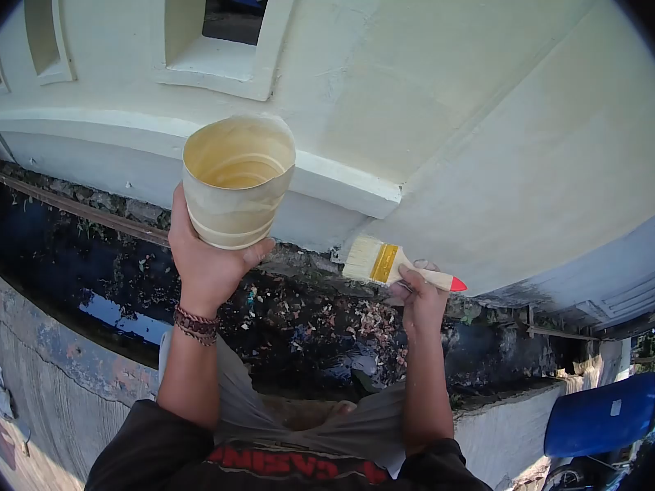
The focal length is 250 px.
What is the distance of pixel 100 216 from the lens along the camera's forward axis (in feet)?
1.627

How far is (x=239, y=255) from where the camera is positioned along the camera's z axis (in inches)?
8.86

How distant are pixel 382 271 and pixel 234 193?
0.929ft

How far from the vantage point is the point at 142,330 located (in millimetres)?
743

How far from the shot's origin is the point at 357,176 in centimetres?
45.0

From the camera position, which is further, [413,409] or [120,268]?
[120,268]

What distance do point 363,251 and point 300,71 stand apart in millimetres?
288

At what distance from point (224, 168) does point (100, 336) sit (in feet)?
2.429

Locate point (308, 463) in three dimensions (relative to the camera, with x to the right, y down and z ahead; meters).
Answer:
(-0.018, 0.242, 0.200)

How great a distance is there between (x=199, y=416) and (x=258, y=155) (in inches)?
11.82

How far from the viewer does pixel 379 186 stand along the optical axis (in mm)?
460

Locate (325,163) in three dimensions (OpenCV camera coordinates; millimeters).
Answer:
(-2, -144, 430)

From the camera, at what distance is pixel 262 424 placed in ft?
1.111

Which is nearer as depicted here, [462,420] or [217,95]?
[217,95]

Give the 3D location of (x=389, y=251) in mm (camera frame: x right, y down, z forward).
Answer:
(98, 10, 388)

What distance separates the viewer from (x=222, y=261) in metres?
0.213

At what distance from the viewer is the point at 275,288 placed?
0.995 meters

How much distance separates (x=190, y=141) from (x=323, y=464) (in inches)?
13.82

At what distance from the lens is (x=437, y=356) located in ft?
1.043

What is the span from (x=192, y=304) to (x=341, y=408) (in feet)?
2.068
